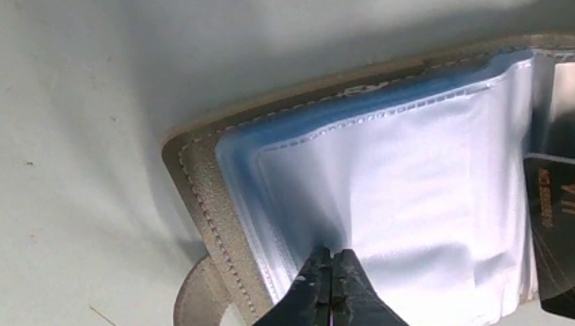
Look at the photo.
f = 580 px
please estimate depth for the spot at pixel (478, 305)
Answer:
roughly 16.5 cm
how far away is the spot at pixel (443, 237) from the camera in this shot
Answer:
roughly 14.6 cm
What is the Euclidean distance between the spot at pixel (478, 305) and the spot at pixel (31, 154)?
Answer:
roughly 12.4 cm
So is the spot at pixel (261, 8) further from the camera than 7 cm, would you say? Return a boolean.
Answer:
true
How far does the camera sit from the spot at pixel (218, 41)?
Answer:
roughly 11.6 cm
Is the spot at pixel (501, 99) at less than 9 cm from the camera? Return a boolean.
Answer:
false
